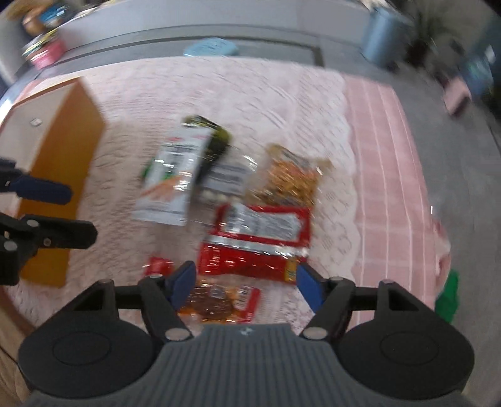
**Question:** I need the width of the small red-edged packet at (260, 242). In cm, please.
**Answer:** 8.1 cm

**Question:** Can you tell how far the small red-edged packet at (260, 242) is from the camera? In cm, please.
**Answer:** 25.1 cm

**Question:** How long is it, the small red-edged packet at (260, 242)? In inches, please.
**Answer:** 4.6 in

